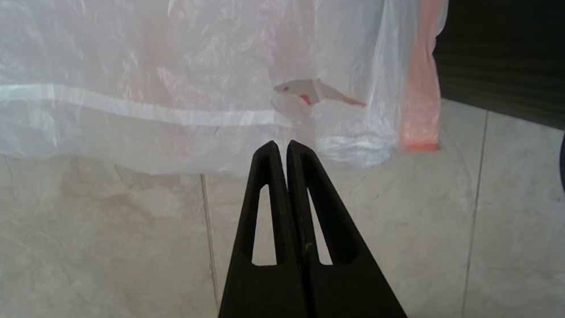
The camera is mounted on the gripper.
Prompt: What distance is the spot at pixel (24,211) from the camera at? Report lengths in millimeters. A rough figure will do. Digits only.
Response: 344

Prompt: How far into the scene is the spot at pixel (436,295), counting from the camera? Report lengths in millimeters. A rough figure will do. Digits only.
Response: 514

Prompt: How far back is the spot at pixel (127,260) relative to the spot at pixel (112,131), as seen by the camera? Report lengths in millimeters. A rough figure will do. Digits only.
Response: 157

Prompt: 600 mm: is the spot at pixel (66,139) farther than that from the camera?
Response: no

